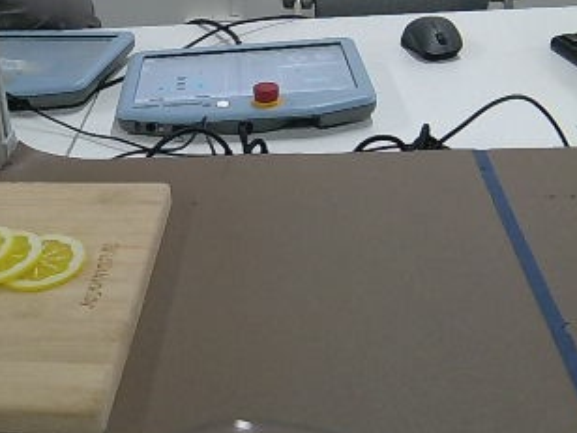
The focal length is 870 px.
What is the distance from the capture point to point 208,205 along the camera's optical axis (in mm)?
627

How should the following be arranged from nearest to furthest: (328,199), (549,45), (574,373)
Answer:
(574,373) → (328,199) → (549,45)

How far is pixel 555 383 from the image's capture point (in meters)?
0.47

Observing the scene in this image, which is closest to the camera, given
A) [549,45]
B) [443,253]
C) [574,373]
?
[574,373]

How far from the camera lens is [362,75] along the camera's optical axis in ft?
3.42

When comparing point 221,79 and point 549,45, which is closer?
point 221,79

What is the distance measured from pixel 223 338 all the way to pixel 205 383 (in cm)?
3.9

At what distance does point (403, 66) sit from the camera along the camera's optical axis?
115.2 centimetres

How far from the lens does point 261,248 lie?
578 millimetres

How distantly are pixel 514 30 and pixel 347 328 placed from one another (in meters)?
0.87

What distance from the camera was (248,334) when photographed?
50.0cm

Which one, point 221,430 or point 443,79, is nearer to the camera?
point 221,430

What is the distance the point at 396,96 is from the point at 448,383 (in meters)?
0.64

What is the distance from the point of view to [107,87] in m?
1.11

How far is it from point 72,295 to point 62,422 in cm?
9.8

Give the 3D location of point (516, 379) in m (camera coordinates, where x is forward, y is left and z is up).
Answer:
(0.470, -0.115, -0.082)

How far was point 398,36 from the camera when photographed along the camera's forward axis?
1.26 meters

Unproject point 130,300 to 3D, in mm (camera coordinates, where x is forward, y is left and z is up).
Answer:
(499, 91, -49)

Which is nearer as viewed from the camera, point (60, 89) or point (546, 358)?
point (546, 358)

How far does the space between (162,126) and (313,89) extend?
0.604 feet

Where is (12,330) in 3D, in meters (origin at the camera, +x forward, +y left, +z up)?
(0.473, 0.153, -0.064)

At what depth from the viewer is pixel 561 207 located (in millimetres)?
623

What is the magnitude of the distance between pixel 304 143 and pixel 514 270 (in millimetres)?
424
